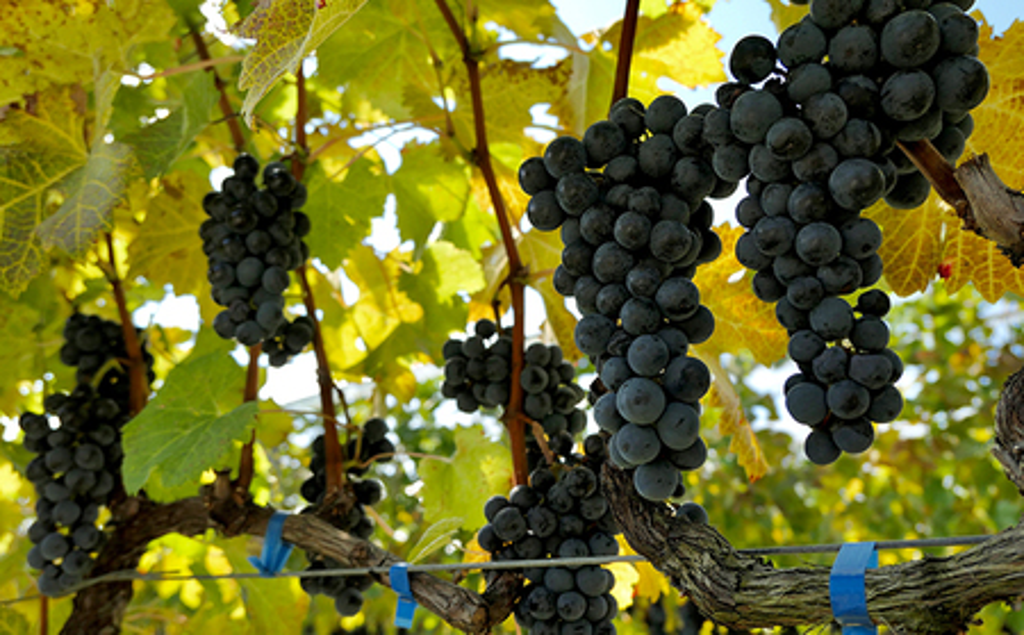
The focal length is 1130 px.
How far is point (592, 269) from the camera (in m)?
0.494
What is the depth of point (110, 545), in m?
0.828
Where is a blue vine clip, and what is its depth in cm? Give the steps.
Position in the image: (274, 549)
Opposite edges: (267, 576), (281, 513)
Size in the image = sqrt((281 - 267)^2 + (576 - 513)^2) = 65 px
Physical size ≈ 4.1 cm
Distance from the camera = focal length * physical size / size in the image = 1130 * 4.1 / 65 = 71.3 cm
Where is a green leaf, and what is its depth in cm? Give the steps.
Position in the image: (187, 422)
Opposite edges: (130, 490), (235, 365)
Size in the image = sqrt((235 - 130)^2 + (490 - 365)^2) = 163 px
Physical size ≈ 9.9 cm
Distance from the camera = focal length * physical size / size in the image = 1130 * 9.9 / 163 = 68.6 cm
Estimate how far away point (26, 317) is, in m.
0.884
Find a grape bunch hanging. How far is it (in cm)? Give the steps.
Position in the image: (638, 274)
Opposite edges: (620, 101), (661, 497)
Size in the image = sqrt((661 - 620)^2 + (497 - 101)^2) = 398 px
Physical size ≈ 17.0 cm
Distance from the camera = focal length * physical size / size in the image = 1130 * 17.0 / 398 = 48.3 cm
